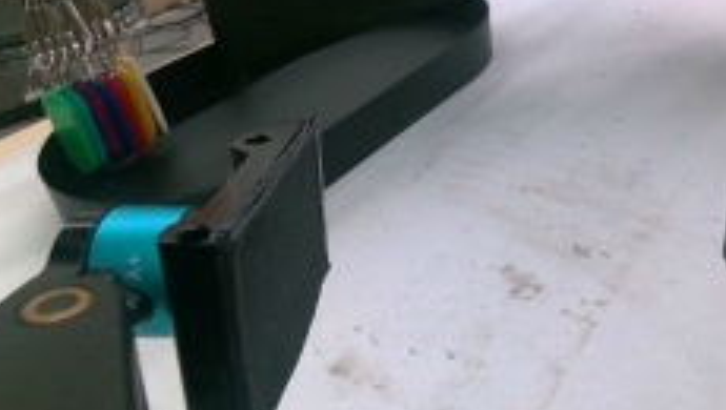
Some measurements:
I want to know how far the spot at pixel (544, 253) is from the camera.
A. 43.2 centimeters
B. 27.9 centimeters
B.

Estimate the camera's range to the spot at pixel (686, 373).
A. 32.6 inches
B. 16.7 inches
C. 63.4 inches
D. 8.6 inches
D.

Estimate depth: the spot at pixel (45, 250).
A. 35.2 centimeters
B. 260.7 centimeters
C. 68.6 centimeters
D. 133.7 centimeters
A.

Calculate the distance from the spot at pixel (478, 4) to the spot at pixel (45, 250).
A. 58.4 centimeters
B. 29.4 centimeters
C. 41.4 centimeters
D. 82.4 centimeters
B.

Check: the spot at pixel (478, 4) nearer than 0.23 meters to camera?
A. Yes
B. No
B.

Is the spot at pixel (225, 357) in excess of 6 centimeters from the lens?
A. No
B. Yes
B.

